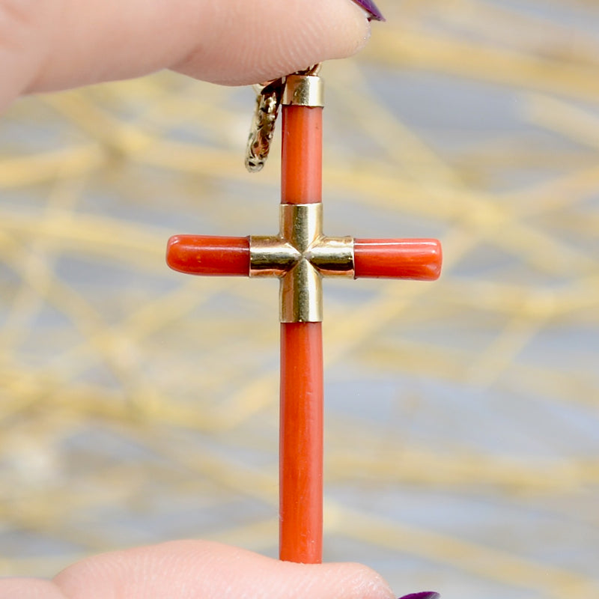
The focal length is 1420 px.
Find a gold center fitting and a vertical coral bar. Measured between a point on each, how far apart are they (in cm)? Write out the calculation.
Gold center fitting: at (300, 260), depth ~ 13.4 cm
Vertical coral bar: at (302, 364), depth ~ 13.5 cm
Difference in the image plane ~ 1.0 cm
Depth difference = 13.5 - 13.4 = 0.1 cm
Straight-line distance = sqrt(difference in the image plane**2 + depth difference**2) = sqrt(1.0**2 + 0.1**2) = 1.0 cm
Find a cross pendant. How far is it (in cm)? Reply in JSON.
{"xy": [302, 302], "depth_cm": 13.4}
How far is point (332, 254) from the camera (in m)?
0.134
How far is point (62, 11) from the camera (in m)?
0.119
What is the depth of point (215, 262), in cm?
13.4
